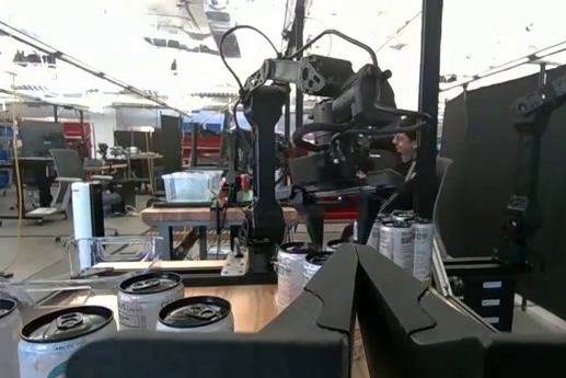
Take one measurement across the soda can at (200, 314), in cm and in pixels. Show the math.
True size ≈ 5.8 cm
Edges: (159, 314), (232, 314)
Apparent size = 232 - 159 = 73 px
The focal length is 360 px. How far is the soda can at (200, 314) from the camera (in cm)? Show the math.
Depth = focal length · true size / apparent size = 360 · 5.8 / 73 = 28.6 cm
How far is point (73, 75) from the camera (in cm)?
448.1
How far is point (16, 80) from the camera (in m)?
4.403
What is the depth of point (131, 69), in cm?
446.5
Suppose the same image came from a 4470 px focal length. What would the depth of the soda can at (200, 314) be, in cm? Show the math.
Depth = focal length · true size / apparent size = 4470 · 5.8 / 73 = 355.2 cm
